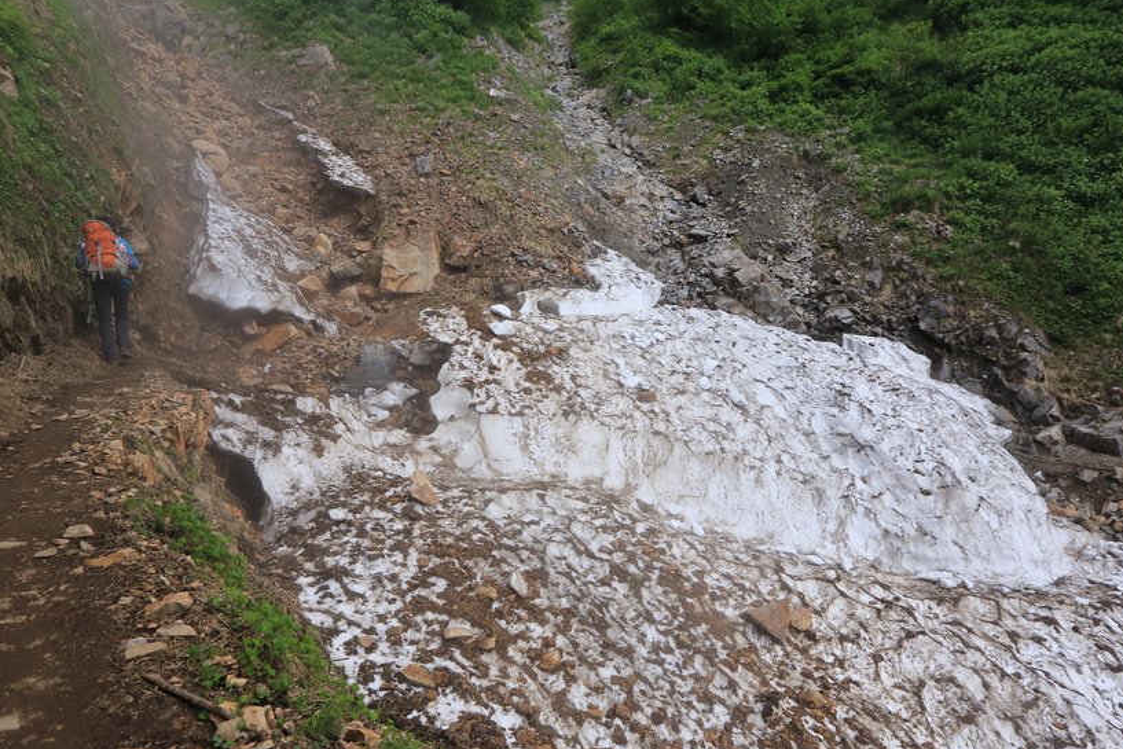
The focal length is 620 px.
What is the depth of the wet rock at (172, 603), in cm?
400.8
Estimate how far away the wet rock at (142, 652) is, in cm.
366.1
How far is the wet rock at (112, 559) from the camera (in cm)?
422.7
